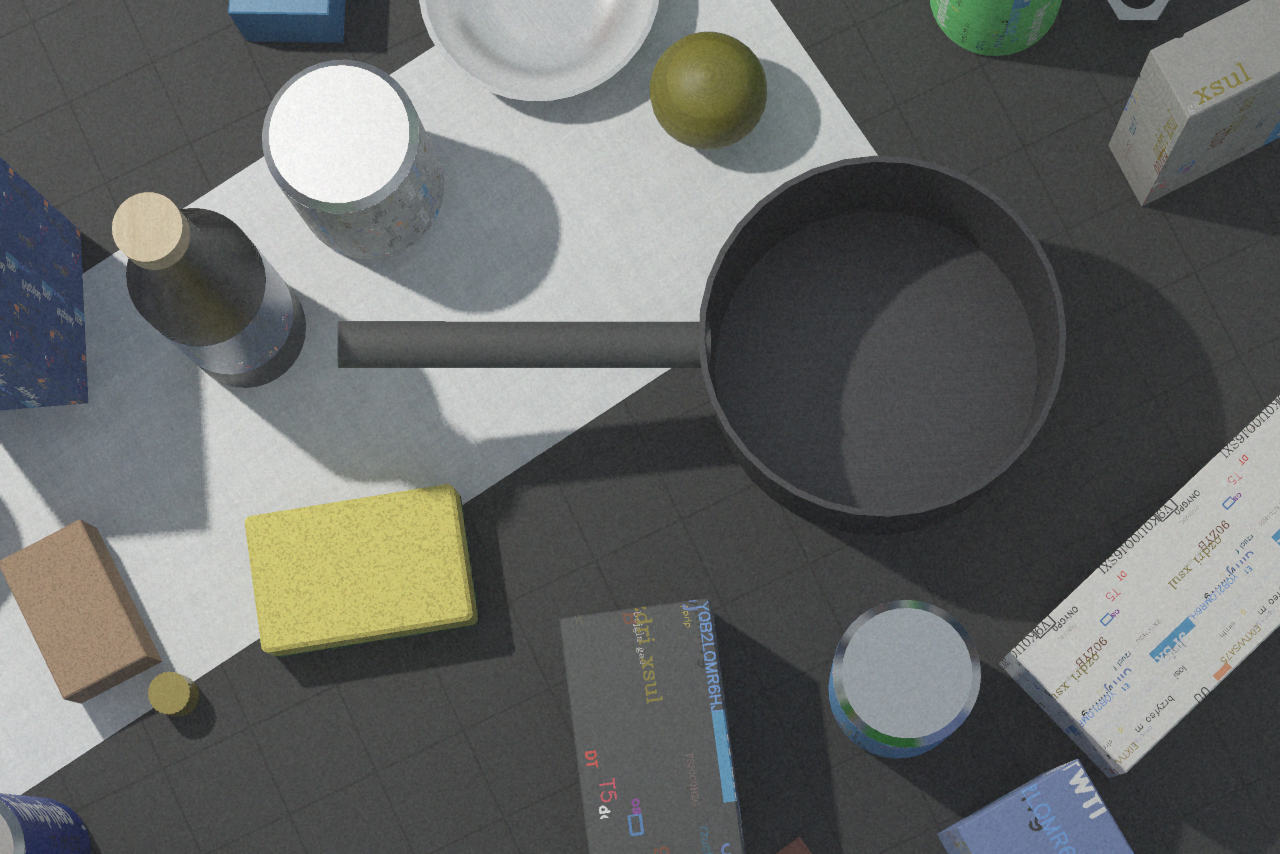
> What depth does the camera see the can near <903, 678> at? In centimetres, please. Answer in JSON.
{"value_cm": 129}
> Say the depth of the pot near <832, 343>. In centimetres, please. Answer in JSON.
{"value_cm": 144}
> I want to know how far the bottle near <209, 290> is from the camera. In centimetres, please. Answer in JSON.
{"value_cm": 129}
